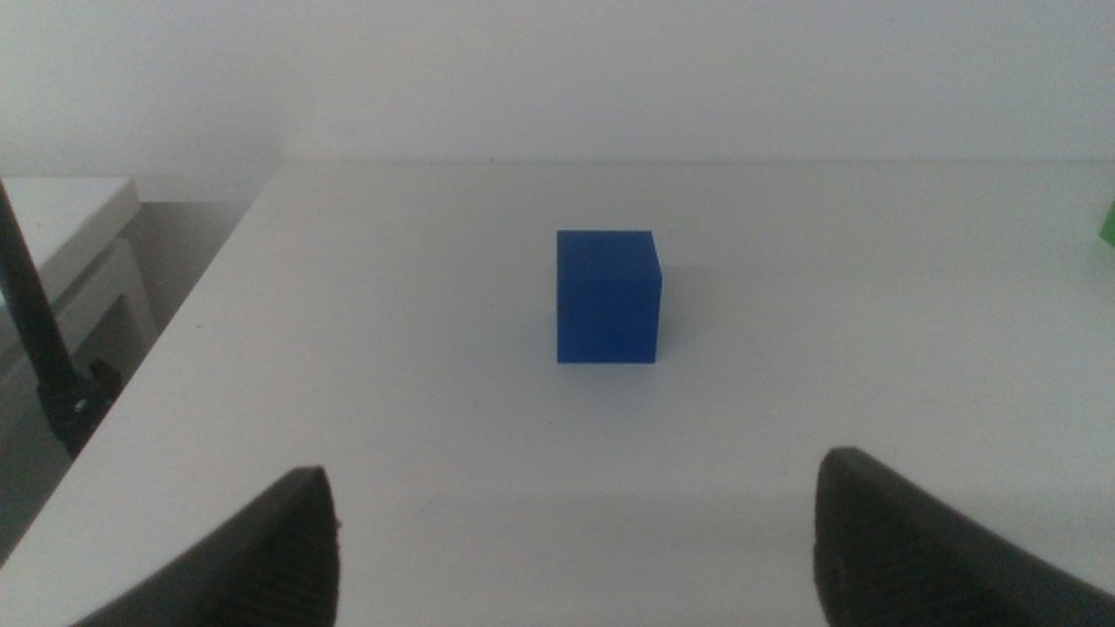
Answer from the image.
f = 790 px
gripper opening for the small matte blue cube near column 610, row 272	4.8cm
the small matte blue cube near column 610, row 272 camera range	37.1cm
